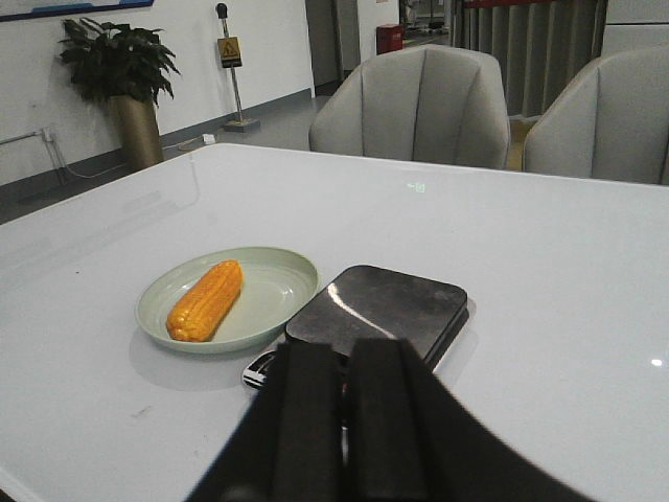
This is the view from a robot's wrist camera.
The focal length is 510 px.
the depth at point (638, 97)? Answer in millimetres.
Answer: 1007 mm.
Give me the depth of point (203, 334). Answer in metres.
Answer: Somewhere near 0.496 m.
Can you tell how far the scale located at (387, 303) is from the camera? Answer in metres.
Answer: The camera is 0.488 m from the scale located at (387, 303).
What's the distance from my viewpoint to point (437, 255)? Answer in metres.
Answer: It's about 0.643 m away.
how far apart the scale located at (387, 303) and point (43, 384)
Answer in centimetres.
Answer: 33.5 cm
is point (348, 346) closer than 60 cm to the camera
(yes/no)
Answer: Yes
